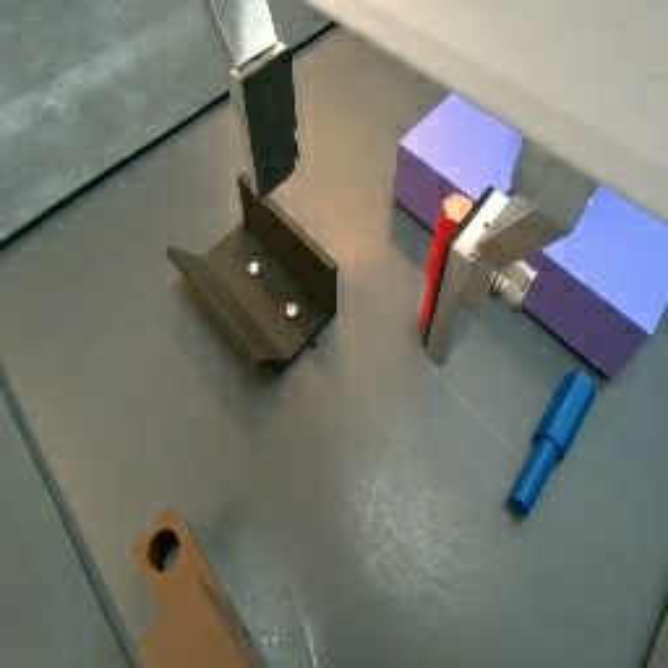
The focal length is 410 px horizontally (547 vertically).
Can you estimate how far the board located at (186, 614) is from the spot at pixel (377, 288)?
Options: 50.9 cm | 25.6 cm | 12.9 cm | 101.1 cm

25.6 cm

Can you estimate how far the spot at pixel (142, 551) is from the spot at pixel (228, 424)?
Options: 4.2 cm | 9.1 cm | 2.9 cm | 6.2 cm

9.1 cm

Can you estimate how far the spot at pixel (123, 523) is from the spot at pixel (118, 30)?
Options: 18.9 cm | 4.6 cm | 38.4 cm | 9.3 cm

38.4 cm

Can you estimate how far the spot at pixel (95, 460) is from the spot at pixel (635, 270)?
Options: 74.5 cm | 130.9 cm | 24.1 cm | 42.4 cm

42.4 cm

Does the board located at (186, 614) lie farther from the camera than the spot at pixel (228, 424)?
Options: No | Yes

No

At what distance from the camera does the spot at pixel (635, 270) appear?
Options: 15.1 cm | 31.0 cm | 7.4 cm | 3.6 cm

31.0 cm

